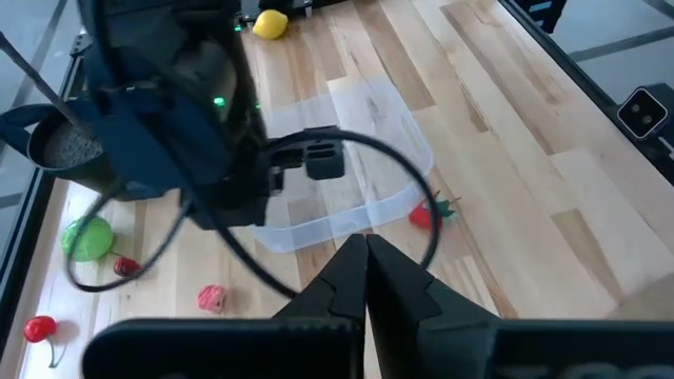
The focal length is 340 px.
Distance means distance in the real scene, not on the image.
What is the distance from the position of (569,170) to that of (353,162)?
0.241 meters

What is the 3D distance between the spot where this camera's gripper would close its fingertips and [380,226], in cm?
26.1

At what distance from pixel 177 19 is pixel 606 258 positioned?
39.2cm

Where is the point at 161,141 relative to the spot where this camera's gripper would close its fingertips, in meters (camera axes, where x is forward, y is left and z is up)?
(0.059, 0.099, 0.045)

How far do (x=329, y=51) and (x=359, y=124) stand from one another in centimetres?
17.0

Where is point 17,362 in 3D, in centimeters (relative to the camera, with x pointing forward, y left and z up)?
(33.8, 32.1, -16.9)

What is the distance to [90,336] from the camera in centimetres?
34.3

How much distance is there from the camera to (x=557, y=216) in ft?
1.138

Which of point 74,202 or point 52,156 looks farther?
point 74,202

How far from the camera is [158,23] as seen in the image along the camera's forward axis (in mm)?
152

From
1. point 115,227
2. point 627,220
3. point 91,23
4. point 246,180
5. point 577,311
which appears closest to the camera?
point 91,23

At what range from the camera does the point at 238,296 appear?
0.346 metres

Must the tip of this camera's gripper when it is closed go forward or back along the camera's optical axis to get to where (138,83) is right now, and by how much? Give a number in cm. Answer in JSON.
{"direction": "forward", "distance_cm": 4.4}

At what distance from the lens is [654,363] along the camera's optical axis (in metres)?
0.037

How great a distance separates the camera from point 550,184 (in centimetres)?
36.7

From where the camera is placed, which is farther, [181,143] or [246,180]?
[246,180]

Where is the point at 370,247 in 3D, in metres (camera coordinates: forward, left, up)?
(0.094, -0.008, -0.015)

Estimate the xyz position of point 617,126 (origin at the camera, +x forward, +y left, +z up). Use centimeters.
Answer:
(39.3, -32.3, 7.7)

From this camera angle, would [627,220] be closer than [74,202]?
Yes

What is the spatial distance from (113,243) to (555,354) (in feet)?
1.525

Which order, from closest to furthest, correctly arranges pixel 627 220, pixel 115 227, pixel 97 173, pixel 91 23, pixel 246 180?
pixel 91 23 → pixel 246 180 → pixel 627 220 → pixel 97 173 → pixel 115 227

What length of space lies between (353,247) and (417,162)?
328 millimetres

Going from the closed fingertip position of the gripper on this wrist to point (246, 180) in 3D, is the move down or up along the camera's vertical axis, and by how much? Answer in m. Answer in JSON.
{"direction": "up", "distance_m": 0.027}

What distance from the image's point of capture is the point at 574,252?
0.326m

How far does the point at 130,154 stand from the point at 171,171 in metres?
0.021

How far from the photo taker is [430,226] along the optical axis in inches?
13.98

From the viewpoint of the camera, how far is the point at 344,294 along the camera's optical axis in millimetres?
67
